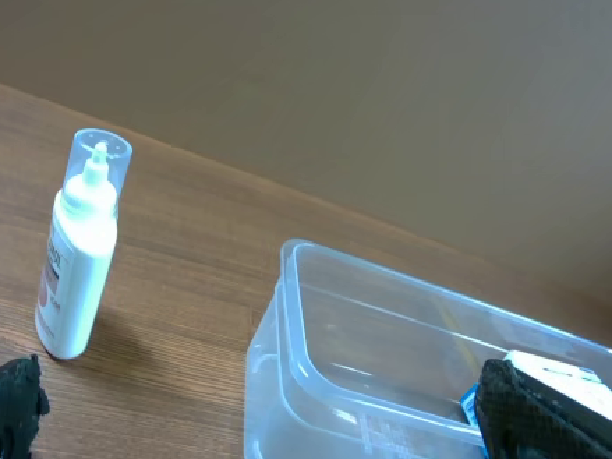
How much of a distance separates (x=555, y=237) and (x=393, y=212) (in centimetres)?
26.7

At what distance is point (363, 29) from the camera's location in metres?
0.535

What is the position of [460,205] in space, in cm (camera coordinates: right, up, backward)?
(22.5, 3.5, -68.8)

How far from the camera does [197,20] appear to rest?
506mm

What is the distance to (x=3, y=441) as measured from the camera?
0.078 metres

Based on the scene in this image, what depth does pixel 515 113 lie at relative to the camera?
2.020ft

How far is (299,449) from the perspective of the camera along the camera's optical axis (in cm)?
24.2

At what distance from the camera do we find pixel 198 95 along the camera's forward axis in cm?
55.4

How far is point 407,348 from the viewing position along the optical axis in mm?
374

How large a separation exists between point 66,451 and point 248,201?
1.201 feet

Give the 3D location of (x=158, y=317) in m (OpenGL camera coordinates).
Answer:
(-0.112, -0.066, -0.334)

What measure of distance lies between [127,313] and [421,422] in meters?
0.213

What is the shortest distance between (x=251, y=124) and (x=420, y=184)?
255mm

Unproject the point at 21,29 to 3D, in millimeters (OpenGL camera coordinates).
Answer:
(-330, 232, -489)

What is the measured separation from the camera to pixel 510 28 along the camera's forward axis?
1.819 ft

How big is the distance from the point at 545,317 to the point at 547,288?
0.120 meters

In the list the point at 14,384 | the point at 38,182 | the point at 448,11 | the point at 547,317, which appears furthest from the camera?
the point at 547,317

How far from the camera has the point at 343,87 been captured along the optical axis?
57.0cm

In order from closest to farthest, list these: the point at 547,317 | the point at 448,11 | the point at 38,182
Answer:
the point at 38,182 < the point at 448,11 < the point at 547,317

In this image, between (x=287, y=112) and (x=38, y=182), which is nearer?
(x=38, y=182)

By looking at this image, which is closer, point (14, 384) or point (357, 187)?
point (14, 384)

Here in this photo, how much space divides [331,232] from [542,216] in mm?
348

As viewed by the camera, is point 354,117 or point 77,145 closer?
point 77,145
